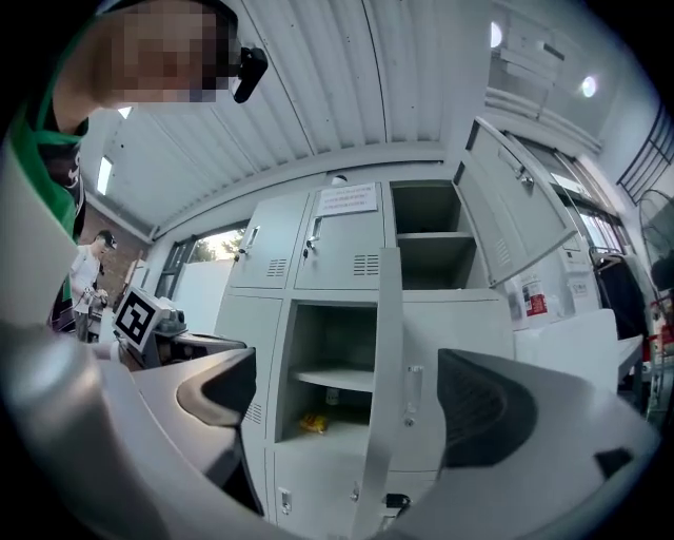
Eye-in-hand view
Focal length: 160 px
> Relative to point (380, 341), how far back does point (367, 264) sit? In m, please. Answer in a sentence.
The depth of point (367, 264) exceeds that of point (380, 341) by 0.31 m.
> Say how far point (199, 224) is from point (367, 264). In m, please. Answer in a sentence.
A straight line from point (199, 224) to point (367, 264) would be 3.13 m long.
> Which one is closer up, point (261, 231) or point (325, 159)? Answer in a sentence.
Of point (261, 231) and point (325, 159), the shallower in depth is point (261, 231).
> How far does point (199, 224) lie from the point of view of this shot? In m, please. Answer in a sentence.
The z-distance from the camera to point (199, 224) is 2.14 m.
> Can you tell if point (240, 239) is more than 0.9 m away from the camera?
yes
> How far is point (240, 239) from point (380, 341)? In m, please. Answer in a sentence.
Measured point to point, point (240, 239) and point (380, 341) are 2.27 m apart.
